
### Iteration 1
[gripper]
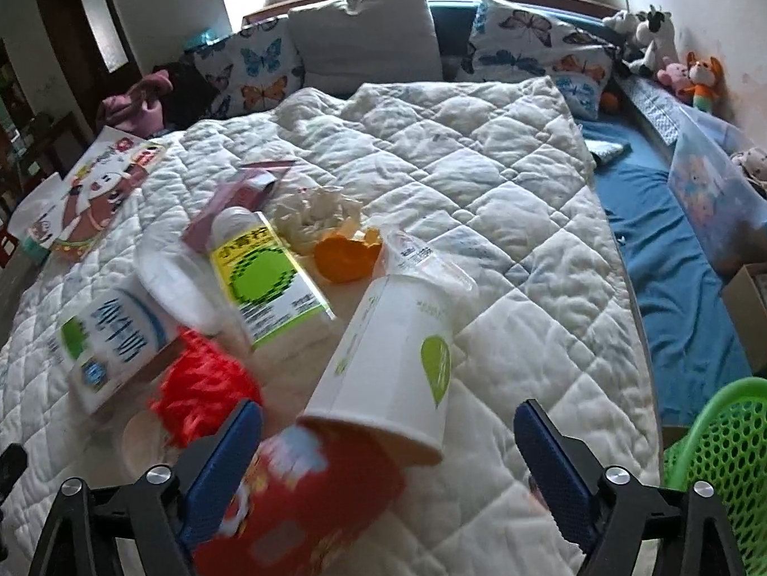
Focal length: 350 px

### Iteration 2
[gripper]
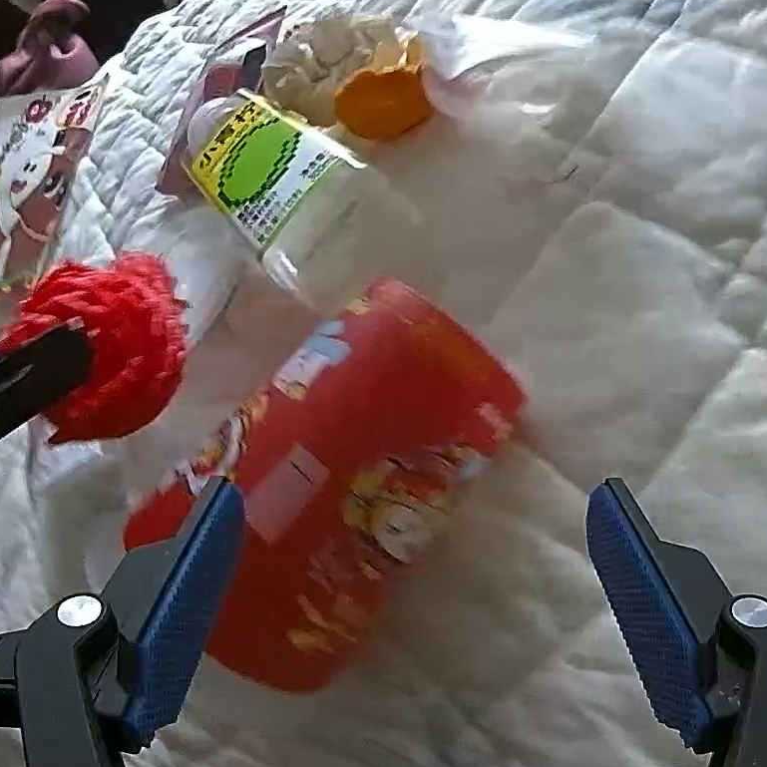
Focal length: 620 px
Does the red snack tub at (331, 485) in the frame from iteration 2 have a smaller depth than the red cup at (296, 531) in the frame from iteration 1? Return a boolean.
false
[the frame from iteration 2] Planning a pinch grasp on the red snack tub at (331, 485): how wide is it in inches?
2.3 inches
